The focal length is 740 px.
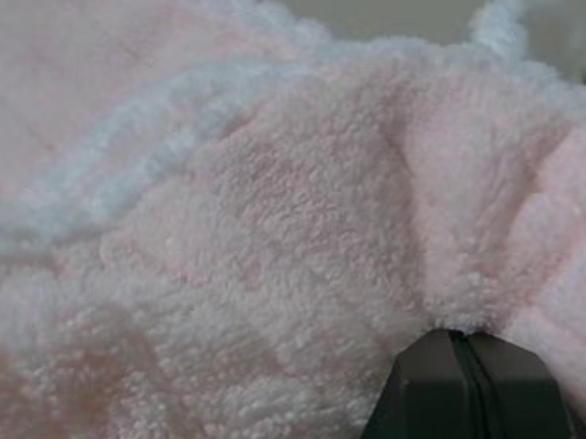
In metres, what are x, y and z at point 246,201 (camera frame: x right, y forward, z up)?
(-0.006, 0.093, 0.002)

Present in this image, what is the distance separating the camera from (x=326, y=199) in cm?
9.4

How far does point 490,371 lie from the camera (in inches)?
3.03

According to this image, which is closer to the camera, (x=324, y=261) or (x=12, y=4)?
(x=324, y=261)

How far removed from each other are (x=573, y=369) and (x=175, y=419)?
0.046 metres

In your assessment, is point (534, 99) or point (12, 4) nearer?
point (534, 99)

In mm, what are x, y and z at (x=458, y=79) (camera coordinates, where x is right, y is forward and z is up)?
(22, 96, 18)

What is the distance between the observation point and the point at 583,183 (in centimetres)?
8.9

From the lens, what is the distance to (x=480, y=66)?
98 mm

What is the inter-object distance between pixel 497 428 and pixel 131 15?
0.121 meters

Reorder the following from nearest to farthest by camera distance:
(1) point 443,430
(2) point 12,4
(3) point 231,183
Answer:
1. (1) point 443,430
2. (3) point 231,183
3. (2) point 12,4

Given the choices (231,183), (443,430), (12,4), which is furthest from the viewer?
(12,4)

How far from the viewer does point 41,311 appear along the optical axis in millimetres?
82

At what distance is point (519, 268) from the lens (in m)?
0.091

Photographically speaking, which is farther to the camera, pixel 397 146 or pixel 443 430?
pixel 397 146

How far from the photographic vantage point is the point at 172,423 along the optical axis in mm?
79

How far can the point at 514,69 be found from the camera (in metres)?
0.098

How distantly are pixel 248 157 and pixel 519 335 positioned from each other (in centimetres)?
4.0

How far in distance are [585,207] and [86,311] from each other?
6.0 cm

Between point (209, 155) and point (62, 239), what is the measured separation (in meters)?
0.020

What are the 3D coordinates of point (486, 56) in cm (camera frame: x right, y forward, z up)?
(2.6, 10.0, 2.2)

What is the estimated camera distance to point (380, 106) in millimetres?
97
